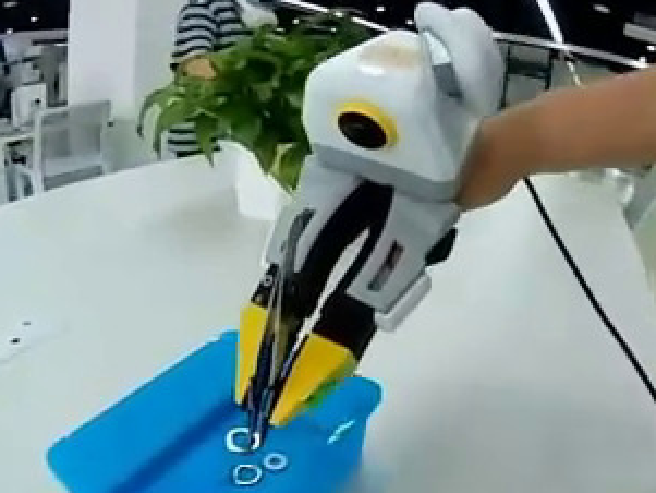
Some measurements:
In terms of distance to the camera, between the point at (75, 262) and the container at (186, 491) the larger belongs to the point at (75, 262).
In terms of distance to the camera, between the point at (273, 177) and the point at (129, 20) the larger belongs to the point at (129, 20).
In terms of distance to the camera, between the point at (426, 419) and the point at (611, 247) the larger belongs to the point at (611, 247).
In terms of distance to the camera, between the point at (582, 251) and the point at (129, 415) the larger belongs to the point at (582, 251).
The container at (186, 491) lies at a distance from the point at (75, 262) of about 42 centimeters.
